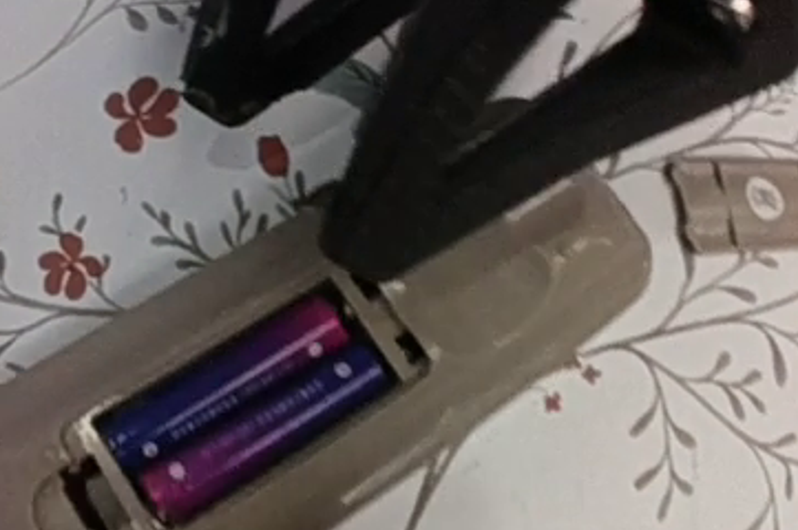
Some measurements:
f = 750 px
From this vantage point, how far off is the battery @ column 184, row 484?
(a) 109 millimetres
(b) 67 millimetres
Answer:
(a)
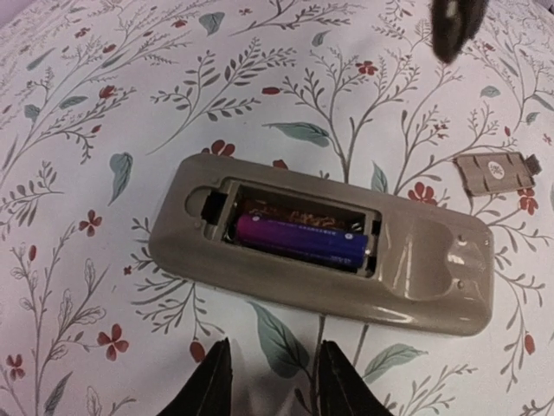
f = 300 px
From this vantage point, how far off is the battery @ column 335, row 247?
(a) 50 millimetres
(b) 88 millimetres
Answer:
(b)
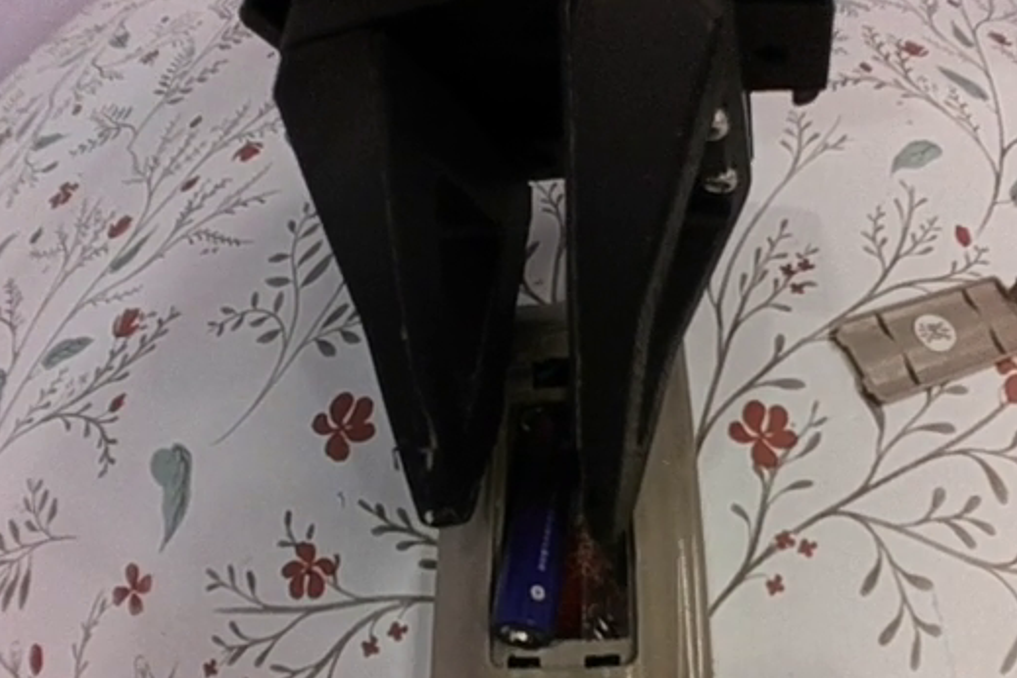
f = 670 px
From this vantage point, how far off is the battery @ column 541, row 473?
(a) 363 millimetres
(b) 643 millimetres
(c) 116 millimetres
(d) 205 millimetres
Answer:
(c)
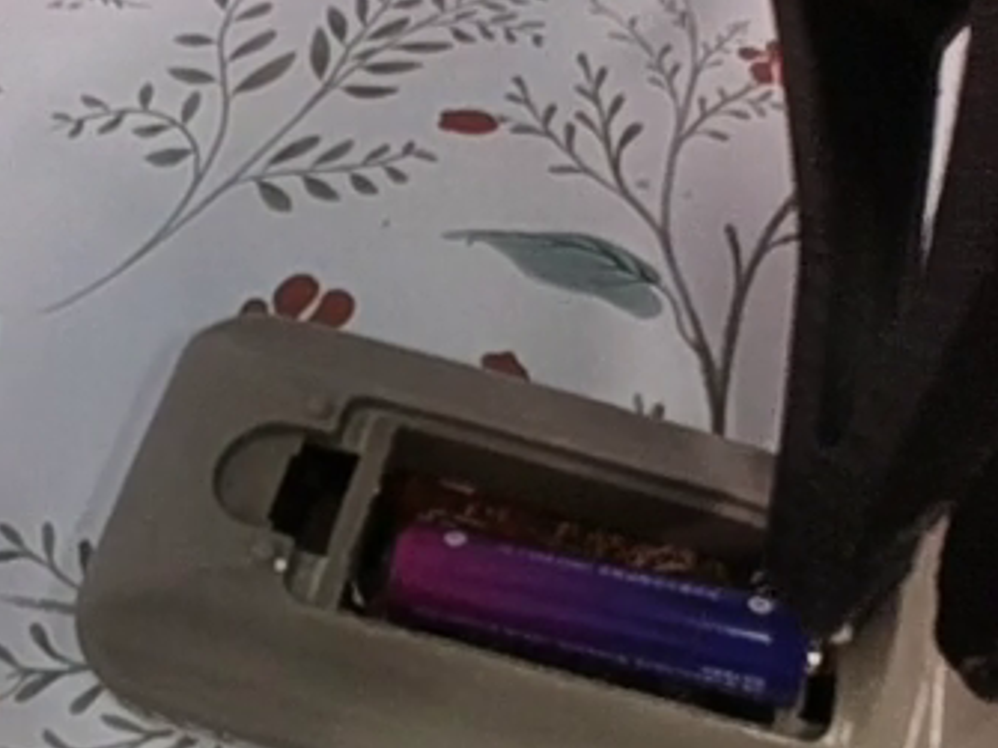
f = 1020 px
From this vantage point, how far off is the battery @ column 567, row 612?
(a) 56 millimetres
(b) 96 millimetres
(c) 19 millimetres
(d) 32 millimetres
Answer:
(b)
